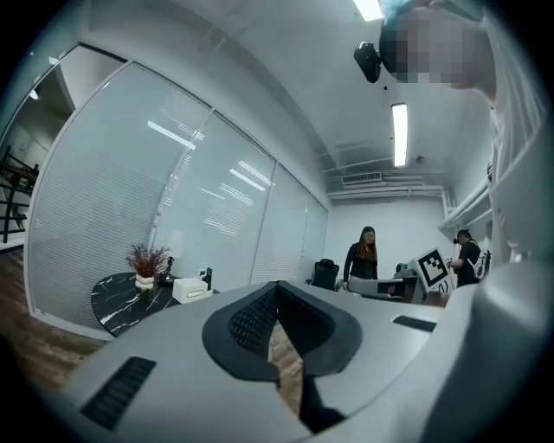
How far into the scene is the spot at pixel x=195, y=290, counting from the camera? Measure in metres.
Around 0.596 metres.
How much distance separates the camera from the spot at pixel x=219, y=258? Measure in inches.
Around 45.6 inches.
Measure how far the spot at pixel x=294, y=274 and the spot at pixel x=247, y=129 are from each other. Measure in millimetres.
Around 2248 millimetres.
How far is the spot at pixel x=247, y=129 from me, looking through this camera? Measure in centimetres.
Around 135.8 centimetres.
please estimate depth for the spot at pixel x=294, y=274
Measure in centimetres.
Around 210.5 centimetres.
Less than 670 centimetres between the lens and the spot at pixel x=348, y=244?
Yep.
